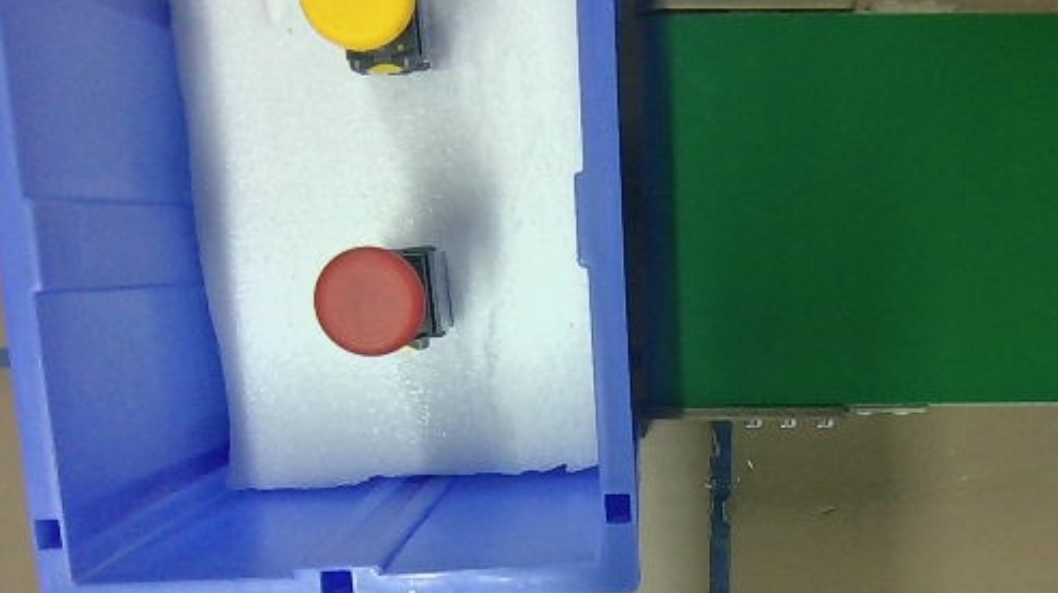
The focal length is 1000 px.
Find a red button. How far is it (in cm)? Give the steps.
Pixel: (368, 293)
Edges: (315, 301), (426, 301)
Span in the image = 426 − 315 = 111 px
Physical span ≈ 3.8 cm
Distance from the camera = focal length × physical span / span in the image = 1000 × 3.8 / 111 = 34.2 cm
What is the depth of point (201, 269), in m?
0.42
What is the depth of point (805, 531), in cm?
47.1
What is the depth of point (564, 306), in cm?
42.2
